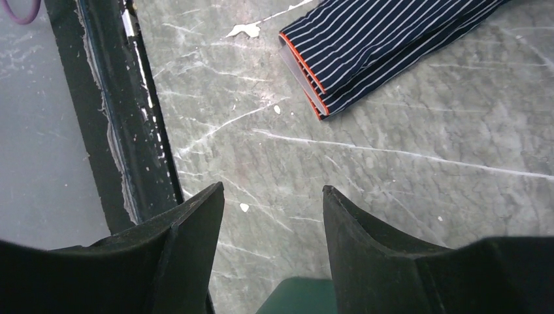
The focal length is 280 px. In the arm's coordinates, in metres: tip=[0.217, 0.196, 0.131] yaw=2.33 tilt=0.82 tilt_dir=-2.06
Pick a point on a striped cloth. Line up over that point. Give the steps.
Striped cloth: at (358, 39)
Where the gripper would land: (319, 162)
Gap right in the image ~ 0.036 m
Gap up in the image ~ 0.101 m
Image right, in the arm's axes = (cos(yaw), sin(yaw)) = (cos(2.33), sin(2.33)) = (-0.688, 0.725)
Image up, in the arm's axes = (-sin(yaw), cos(yaw)) = (-0.725, -0.688)
Move = gap right * image right + gap up * image up = 0.036 * (-0.688, 0.725) + 0.101 * (-0.725, -0.688) = (-0.098, -0.043) m
Goal = tip + move = (0.217, 0.196) + (-0.098, -0.043) = (0.119, 0.153) m
Length of the move = sqrt((-0.098)**2 + (-0.043)**2) = 0.107 m
Lined up before moving (within 0.02 m)? 0.107 >= 0.02, so no
